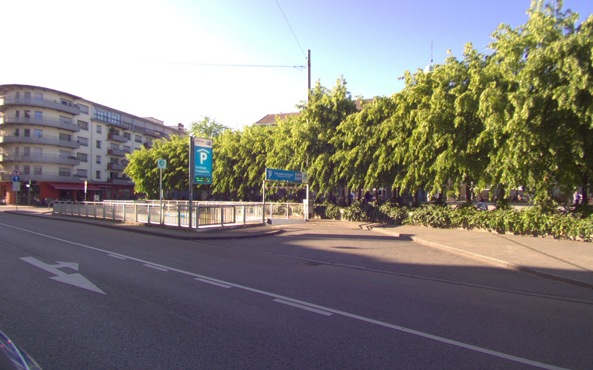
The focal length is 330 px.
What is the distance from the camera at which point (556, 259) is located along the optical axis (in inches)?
318

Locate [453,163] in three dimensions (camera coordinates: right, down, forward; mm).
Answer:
(6156, -814, 13329)

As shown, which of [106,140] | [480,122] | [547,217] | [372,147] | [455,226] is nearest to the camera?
[547,217]

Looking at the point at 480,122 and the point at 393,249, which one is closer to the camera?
the point at 393,249

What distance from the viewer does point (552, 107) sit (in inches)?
446

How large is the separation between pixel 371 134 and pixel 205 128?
40.4 meters

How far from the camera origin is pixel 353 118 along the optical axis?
61.0 feet

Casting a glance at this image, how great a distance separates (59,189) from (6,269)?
54844mm

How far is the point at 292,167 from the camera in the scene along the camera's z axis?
2223 centimetres

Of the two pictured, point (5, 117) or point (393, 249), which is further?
point (5, 117)

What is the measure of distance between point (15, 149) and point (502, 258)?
65.1m

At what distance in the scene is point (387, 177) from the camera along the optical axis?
17.2 meters

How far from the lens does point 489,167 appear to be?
13.0 m

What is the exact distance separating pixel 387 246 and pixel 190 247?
624cm

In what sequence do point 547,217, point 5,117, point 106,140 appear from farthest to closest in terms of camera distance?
point 106,140 → point 5,117 → point 547,217

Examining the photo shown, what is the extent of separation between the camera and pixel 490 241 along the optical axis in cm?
1097

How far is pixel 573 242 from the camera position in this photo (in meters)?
10.6

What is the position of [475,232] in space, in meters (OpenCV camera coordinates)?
(6.97, 1.82, 13.24)

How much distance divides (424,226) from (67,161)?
5810cm

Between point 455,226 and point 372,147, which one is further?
point 372,147

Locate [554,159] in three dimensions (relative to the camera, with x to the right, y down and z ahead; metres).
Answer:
(8.72, -0.85, 11.65)

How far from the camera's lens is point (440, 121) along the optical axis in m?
13.8

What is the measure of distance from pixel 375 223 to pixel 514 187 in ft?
22.6
